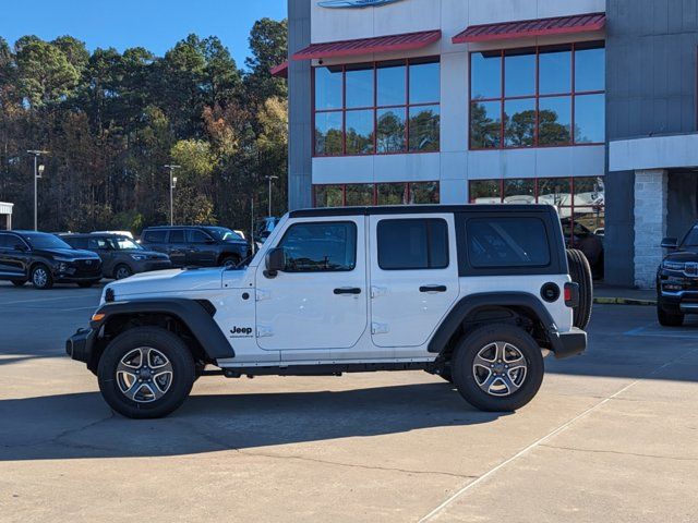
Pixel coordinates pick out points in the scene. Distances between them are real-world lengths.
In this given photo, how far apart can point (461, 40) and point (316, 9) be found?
5.95m

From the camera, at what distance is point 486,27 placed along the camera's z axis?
25.7 metres

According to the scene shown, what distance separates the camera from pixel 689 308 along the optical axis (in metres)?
14.1

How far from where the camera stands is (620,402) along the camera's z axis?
8039 mm

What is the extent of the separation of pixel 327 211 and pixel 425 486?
3027 millimetres

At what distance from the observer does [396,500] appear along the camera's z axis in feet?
16.7

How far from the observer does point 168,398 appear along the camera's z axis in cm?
736

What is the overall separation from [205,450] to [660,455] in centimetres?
341

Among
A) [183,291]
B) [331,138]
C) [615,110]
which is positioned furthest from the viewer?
[331,138]

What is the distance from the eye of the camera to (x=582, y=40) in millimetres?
25188

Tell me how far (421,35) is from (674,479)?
22.9 meters

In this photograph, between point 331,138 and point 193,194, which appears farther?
point 193,194

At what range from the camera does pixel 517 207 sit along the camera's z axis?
25.3 feet

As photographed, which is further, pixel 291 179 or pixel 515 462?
pixel 291 179

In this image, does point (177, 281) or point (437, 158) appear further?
point (437, 158)

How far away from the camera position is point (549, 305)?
7.54 m

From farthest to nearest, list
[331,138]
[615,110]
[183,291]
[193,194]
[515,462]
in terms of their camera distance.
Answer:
[193,194] > [331,138] > [615,110] > [183,291] > [515,462]

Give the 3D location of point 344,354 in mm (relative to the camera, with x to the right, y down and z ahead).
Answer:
(-44, 837, 7434)

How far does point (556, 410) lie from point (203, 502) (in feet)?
12.6

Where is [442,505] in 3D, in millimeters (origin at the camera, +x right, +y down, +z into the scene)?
(562, 1469, 4988)

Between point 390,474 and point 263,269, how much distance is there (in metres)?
2.47

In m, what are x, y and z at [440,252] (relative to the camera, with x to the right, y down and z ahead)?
(0.83, -0.08, 7.59)

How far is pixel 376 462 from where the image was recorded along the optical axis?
5.96 metres
